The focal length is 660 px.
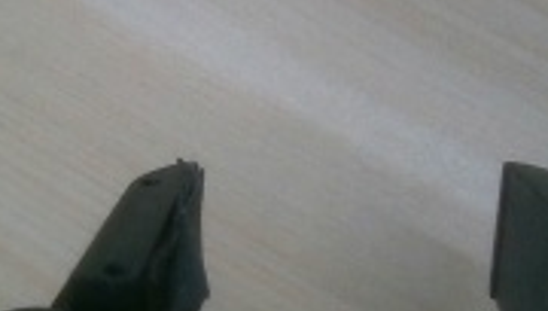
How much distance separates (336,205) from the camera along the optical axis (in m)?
0.14

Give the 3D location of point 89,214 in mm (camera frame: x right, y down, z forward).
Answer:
(-40, 13, 144)

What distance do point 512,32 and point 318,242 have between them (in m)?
0.06

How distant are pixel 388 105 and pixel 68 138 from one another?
0.07 metres

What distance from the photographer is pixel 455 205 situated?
13.7 centimetres

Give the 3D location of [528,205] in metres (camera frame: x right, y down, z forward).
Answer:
(0.035, 0.007, 0.089)

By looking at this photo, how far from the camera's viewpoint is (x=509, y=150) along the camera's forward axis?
138mm

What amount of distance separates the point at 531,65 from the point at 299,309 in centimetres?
7.2

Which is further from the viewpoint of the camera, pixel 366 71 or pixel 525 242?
pixel 366 71

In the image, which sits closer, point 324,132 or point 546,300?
point 546,300

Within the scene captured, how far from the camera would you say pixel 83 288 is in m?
0.07

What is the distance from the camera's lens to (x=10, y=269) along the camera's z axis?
14.3cm

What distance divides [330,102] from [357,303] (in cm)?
4.3

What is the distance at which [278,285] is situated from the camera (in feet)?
0.45

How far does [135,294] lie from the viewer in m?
0.07

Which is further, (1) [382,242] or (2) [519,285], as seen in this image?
(1) [382,242]

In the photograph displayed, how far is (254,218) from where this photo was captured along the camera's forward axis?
140 mm

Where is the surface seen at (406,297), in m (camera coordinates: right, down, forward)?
(0.027, 0.029, 0.133)

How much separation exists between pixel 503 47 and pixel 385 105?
0.095 feet

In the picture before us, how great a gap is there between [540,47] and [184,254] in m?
0.10

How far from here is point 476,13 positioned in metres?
0.15
